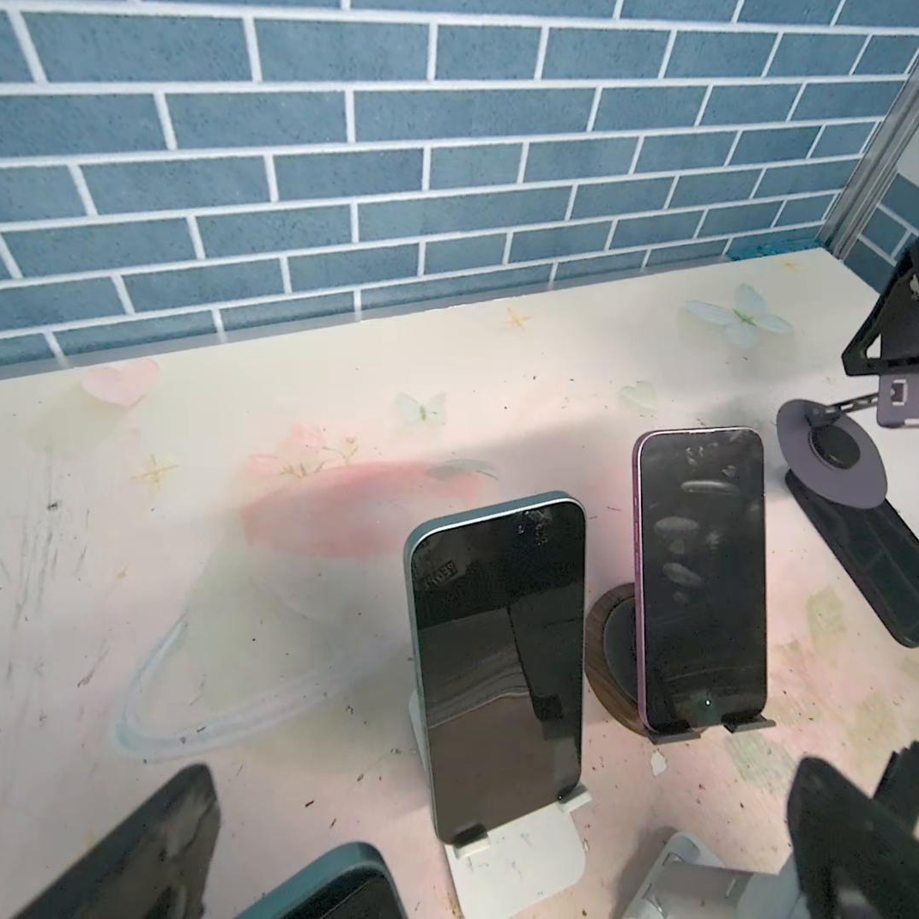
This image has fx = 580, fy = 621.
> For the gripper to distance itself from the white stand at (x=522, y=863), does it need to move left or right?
Left.
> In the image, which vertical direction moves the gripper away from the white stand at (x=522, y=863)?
Up.
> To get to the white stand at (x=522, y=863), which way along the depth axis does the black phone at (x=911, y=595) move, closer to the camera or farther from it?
Closer.
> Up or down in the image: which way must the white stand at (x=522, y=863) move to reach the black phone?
Up.
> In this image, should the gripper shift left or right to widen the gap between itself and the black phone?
Left.
